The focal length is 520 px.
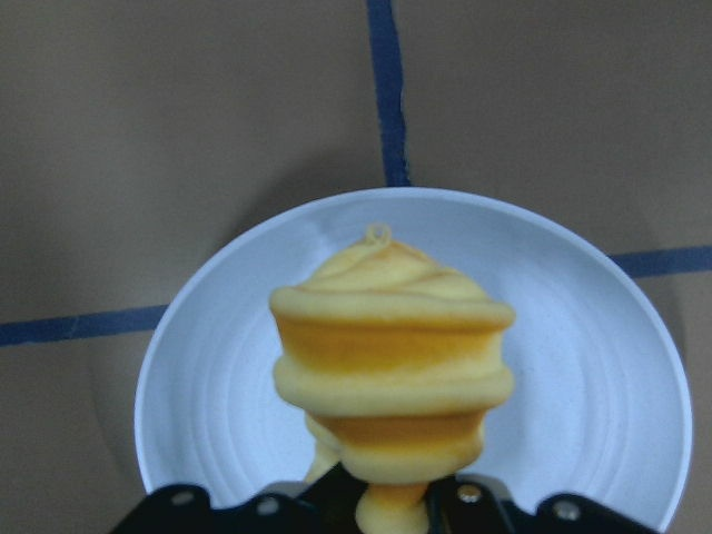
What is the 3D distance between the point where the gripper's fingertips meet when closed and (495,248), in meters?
0.07

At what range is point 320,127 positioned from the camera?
0.599 ft

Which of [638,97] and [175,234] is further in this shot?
[175,234]

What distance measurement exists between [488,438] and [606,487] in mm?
49

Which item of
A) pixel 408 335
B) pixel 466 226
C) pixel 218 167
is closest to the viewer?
pixel 408 335

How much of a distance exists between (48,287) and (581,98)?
0.697 ft

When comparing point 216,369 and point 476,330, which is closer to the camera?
point 476,330

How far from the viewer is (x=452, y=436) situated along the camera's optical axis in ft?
0.33

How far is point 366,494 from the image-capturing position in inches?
4.45

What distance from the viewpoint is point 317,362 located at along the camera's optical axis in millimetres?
98

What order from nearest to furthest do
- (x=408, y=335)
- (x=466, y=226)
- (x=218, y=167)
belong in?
(x=408, y=335) < (x=466, y=226) < (x=218, y=167)

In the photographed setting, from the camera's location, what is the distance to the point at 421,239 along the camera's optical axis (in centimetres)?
17.7

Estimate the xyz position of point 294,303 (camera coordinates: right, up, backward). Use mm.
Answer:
(-12, -7, -101)

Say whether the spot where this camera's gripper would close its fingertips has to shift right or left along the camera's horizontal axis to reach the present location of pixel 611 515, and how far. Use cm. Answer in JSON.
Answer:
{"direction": "right", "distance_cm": 3.9}

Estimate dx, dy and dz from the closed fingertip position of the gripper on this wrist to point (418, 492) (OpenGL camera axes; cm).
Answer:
(0.2, 0.6, 4.2)

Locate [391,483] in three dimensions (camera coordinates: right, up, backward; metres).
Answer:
(0.006, -0.042, -0.100)

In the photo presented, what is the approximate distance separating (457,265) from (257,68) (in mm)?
97

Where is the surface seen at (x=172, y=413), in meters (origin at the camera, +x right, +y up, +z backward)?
(-0.070, -0.055, -0.196)

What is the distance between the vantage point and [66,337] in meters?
0.21

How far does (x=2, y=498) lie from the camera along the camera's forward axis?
23.8 centimetres

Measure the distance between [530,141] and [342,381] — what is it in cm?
12.3

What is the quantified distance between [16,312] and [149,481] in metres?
0.09

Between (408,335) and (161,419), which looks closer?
(408,335)

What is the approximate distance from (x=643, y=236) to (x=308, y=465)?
15.7 centimetres

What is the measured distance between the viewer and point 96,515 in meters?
0.24

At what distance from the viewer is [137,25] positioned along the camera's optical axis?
177 mm

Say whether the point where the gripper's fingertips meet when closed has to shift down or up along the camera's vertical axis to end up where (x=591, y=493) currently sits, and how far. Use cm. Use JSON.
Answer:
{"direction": "down", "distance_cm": 3.4}
